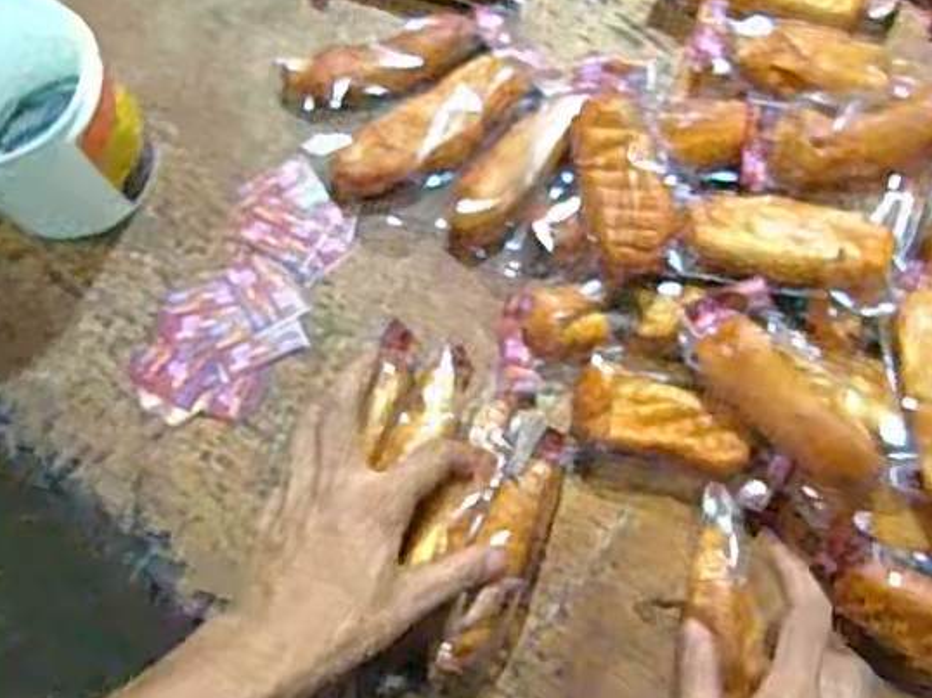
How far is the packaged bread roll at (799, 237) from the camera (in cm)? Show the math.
Opposite edges: (681, 223), (892, 261)
True span ≈ 12.9 cm
Span in the image = √((892 − 681)² + (261 − 223)²) = 214 px
Focal length ≈ 1010 px
Depth = focal length × true span ÷ span in the image = 1010 × 12.9 ÷ 214 = 60.9 cm
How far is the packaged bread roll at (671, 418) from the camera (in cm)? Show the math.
Opposite edges: (572, 396), (750, 449)
True span ≈ 11.3 cm
Span in the image = √((750 − 572)² + (449 − 396)²) = 186 px
Depth = focal length × true span ÷ span in the image = 1010 × 11.3 ÷ 186 = 61.4 cm
